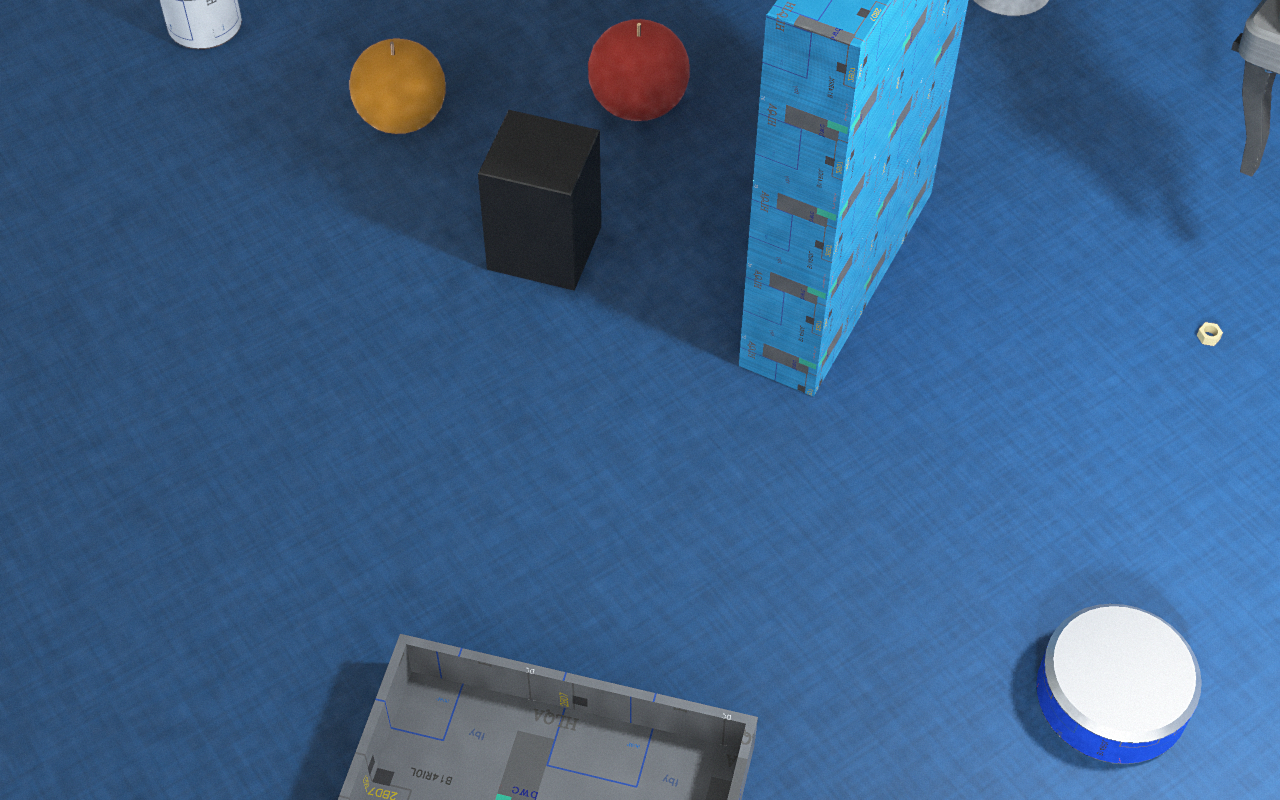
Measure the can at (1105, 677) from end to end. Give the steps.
Real span: about 8.3 cm
Edge pixels: (1046, 648), (1189, 719)
Span in the image = sqrt((1189 - 1046)^2 + (719 - 648)^2) = 160 px
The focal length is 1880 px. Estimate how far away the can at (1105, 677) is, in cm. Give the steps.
Distance = focal length * real span / span in the image = 1880 * 8.3 / 160 = 97.5 cm
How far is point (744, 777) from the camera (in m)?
1.00
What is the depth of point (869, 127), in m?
1.02
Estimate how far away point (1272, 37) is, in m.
1.04
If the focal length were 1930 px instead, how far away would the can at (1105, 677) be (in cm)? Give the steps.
Distance = focal length * real span / span in the image = 1930 * 8.3 / 160 = 100.1 cm
